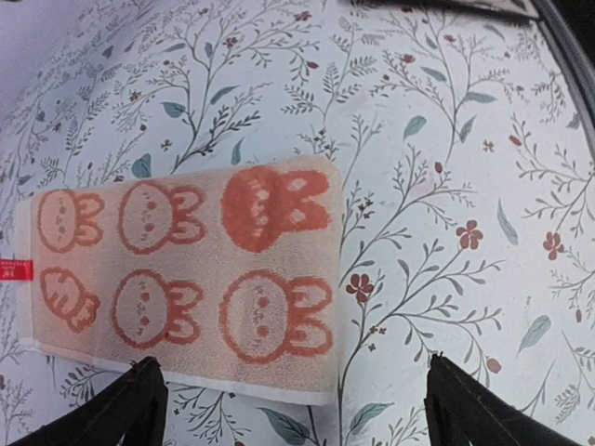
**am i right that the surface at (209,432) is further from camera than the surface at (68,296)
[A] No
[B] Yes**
A

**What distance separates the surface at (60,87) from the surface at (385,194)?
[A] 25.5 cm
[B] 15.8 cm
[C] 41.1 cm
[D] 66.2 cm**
C

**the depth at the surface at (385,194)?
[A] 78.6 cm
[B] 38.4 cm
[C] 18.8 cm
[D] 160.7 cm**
C

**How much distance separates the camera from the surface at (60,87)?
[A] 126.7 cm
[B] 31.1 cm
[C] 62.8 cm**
B

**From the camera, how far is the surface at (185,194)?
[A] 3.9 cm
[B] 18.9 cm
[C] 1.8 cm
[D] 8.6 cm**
B

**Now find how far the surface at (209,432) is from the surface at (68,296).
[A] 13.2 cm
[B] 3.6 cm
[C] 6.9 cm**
A

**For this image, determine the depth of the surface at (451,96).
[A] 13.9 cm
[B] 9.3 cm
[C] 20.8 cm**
C

